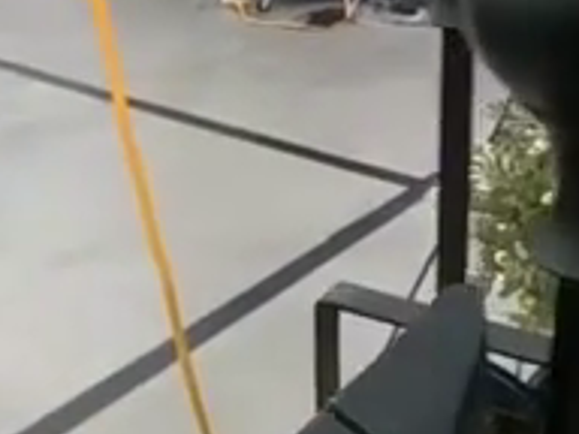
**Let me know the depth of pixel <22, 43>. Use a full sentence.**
Pixel <22, 43> sits 13.3 ft from the camera.

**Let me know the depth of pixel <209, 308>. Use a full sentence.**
Pixel <209, 308> sits 7.3 ft from the camera.

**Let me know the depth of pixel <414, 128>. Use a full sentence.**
Pixel <414, 128> sits 10.3 ft from the camera.

